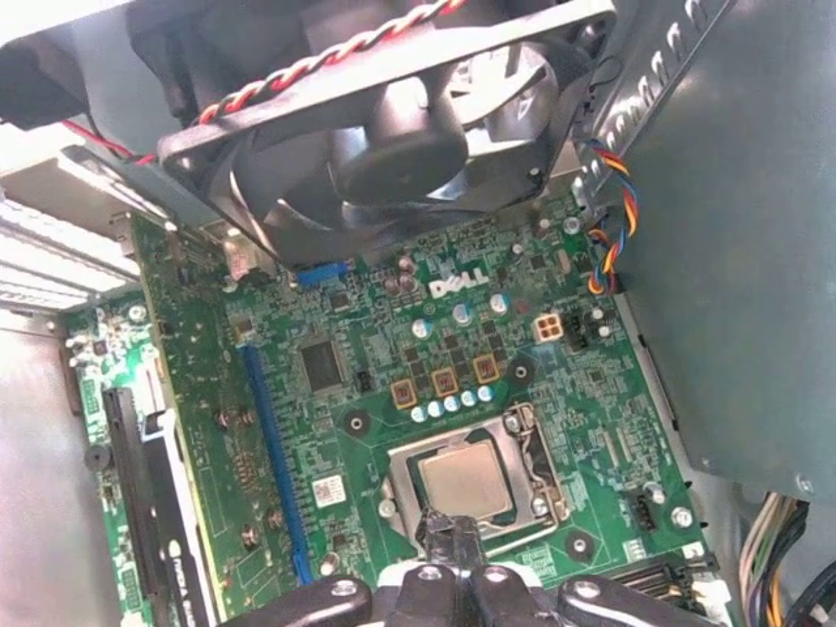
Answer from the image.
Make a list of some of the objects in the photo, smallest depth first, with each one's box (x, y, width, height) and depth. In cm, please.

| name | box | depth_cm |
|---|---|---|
| multicolored cable bundle | [196, 0, 270, 124] | 9.1 |
| multicolored cable bundle | [63, 118, 94, 48] | 11.9 |
| black cooling fan | [129, 0, 486, 268] | 12.9 |
| multicolored cable bundle | [588, 140, 51, 155] | 16.1 |
| multicolored cable bundle | [738, 492, 71, 135] | 19.7 |
| green computer motherboard | [132, 196, 581, 422] | 22.3 |
| green computer motherboard | [67, 295, 96, 332] | 24.1 |

